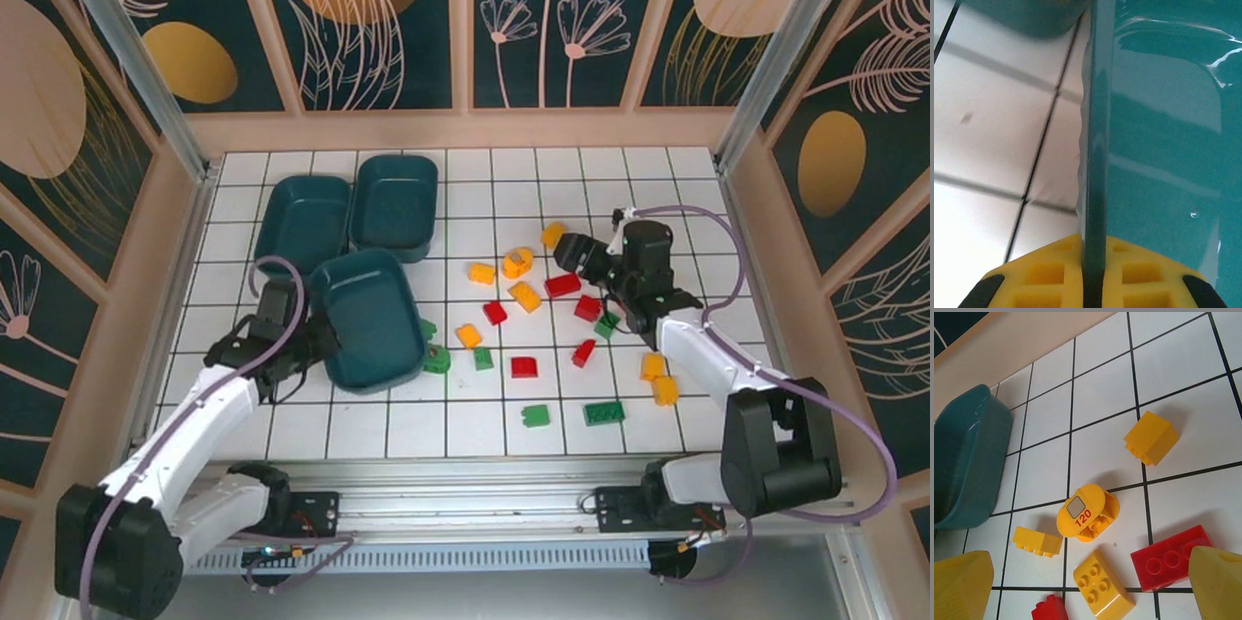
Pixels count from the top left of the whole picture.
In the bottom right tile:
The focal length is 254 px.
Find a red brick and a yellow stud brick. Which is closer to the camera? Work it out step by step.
Red brick: pixel (1171, 560), depth ≈ 20.0 cm
Yellow stud brick: pixel (1100, 584), depth ≈ 22.6 cm
Comparison: 20.0 < 22.6
Closer: red brick
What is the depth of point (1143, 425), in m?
0.252
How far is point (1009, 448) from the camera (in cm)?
42.5
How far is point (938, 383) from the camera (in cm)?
54.7
